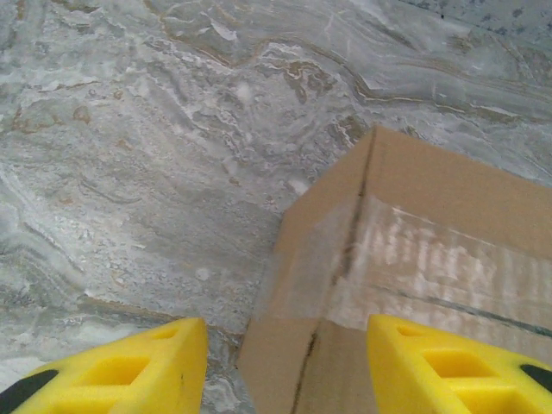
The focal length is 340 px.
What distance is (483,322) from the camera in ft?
0.426

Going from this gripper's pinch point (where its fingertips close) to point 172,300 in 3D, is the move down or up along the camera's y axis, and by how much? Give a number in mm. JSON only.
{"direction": "down", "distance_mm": 37}

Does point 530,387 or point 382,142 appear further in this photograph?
point 382,142

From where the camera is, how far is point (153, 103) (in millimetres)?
298

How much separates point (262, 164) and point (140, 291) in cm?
14.6

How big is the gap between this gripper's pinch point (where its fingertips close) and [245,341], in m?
0.177

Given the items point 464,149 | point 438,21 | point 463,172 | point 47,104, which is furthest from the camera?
point 438,21

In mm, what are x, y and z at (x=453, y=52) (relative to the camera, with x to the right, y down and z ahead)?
(206, -185, 398)

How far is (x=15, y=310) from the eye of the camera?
236mm

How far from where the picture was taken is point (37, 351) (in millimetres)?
233

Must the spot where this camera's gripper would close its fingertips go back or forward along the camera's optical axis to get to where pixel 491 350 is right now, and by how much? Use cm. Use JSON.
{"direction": "back", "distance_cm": 2.5}

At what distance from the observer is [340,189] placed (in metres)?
0.160

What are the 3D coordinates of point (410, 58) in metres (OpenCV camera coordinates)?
(0.148, -0.169, 0.380)

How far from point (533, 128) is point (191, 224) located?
1.327ft

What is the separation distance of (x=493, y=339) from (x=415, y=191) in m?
0.064

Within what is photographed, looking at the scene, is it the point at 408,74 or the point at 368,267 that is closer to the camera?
the point at 368,267

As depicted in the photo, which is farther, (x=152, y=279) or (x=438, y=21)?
(x=438, y=21)

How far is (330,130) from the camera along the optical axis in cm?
33.1

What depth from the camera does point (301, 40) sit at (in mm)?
353

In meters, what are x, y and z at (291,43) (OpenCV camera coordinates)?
(0.012, -0.170, 0.348)

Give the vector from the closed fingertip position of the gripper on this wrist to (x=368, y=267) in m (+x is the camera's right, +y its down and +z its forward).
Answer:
(0.031, -0.013, 0.031)

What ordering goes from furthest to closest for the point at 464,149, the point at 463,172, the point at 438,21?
the point at 438,21 → the point at 464,149 → the point at 463,172

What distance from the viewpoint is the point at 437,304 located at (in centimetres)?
12.7

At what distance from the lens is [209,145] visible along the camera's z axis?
11.80 inches

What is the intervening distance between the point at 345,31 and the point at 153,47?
202mm

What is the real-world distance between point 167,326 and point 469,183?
5.16 inches

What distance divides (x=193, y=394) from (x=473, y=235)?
0.394ft
